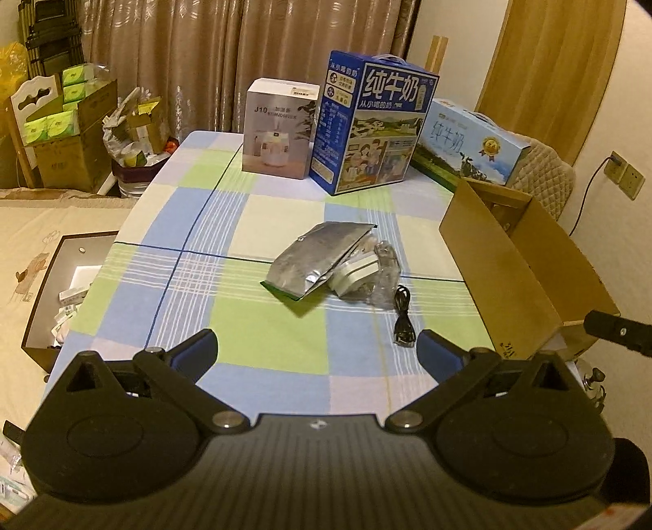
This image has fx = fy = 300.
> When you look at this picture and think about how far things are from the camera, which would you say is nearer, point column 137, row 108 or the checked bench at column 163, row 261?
the checked bench at column 163, row 261
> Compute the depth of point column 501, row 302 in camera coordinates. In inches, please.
15.6 inches
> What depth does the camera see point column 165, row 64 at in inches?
50.1 inches
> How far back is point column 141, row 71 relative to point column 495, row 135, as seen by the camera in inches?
25.6 inches
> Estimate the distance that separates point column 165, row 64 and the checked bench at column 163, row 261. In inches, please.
59.1 inches
